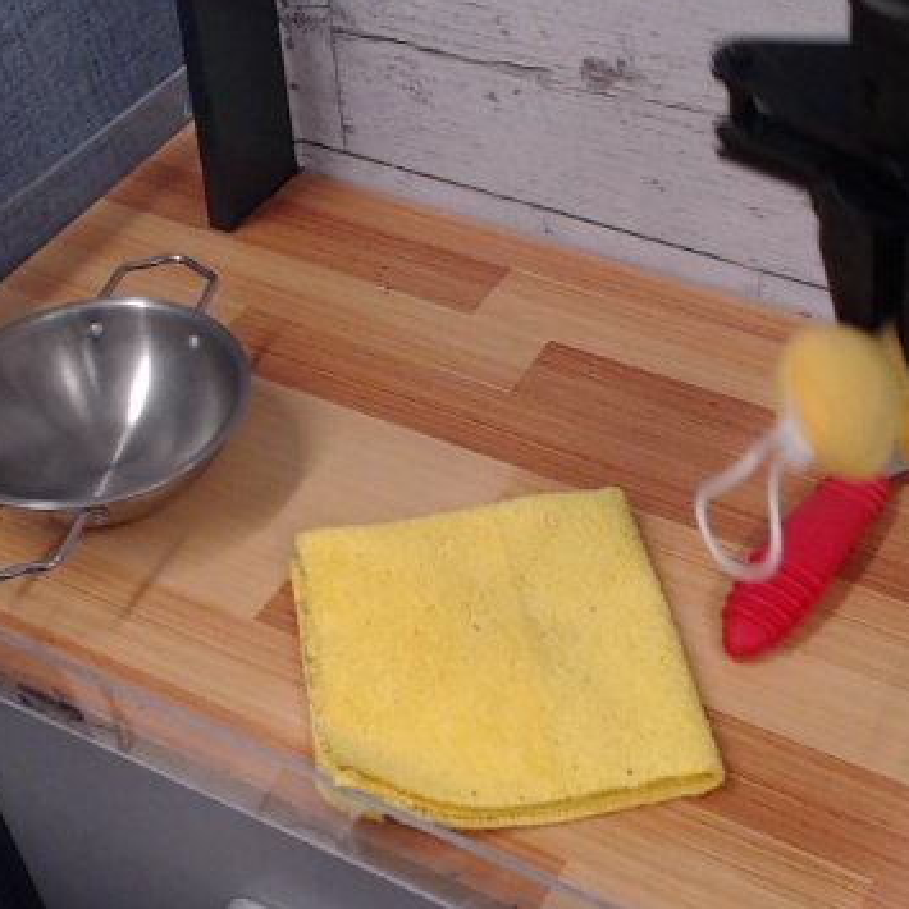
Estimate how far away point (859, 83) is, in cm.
30.9
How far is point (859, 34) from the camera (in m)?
0.299
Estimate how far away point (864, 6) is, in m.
0.282
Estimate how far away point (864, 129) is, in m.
0.318
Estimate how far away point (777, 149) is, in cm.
35.0
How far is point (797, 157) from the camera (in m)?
0.347
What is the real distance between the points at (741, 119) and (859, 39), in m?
0.055
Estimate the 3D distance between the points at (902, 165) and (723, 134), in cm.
5.4
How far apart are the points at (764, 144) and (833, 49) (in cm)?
2.6
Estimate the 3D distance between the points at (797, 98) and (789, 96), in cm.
0.2
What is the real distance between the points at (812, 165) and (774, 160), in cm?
1.0
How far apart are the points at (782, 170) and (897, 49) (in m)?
0.061
